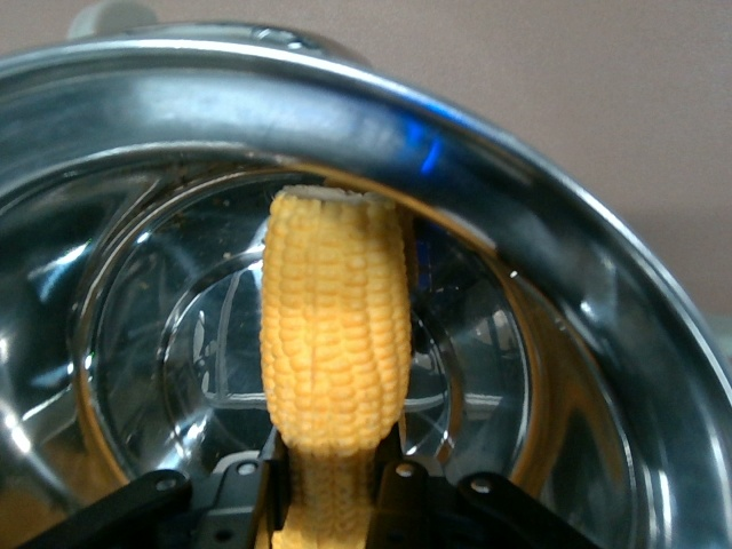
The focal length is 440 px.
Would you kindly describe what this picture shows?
A black gripper is holding a yellow ear of corn over a shiny, round metal vessel that rests on a plain, pinkish-beige surface.
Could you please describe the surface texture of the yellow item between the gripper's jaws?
Bumpy, with rows of kernels
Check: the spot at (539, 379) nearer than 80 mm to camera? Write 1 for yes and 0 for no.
0
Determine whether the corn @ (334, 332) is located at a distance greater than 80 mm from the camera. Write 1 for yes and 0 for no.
1
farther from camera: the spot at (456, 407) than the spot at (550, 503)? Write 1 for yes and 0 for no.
1
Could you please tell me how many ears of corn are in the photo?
Just one
